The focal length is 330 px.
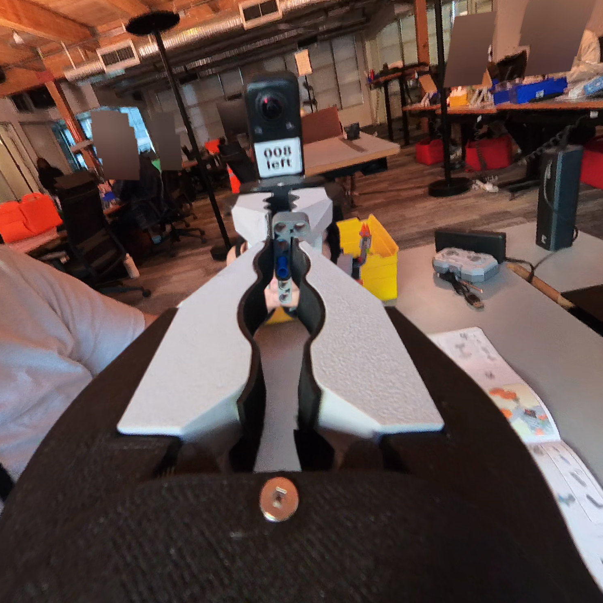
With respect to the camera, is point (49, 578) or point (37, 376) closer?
point (49, 578)

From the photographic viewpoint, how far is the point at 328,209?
0.20 meters

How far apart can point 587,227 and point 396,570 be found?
106.78 inches

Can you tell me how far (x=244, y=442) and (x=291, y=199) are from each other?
325mm

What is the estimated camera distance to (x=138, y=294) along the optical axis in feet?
9.30

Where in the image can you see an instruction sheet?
(504, 400)

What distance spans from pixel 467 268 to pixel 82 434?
631mm

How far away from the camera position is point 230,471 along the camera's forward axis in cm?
38.7

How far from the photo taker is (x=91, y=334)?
1.324 feet

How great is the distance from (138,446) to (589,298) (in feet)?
2.09

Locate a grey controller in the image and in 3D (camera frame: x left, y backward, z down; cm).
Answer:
(463, 262), at (-29.1, -60.6, -7.7)

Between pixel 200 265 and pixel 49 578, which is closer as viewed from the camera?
pixel 49 578

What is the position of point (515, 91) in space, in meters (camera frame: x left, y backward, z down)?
(-1.537, -2.312, -1.539)

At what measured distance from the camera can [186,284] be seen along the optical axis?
108.82 inches

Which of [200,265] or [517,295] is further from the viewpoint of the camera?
[200,265]

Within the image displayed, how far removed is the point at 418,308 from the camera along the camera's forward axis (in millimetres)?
584

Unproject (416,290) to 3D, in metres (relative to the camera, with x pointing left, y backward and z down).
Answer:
(-0.213, -0.629, -0.026)

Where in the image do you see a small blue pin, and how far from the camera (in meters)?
(281, 265), 0.143 meters

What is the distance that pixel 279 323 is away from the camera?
639 millimetres

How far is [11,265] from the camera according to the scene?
1.119 feet
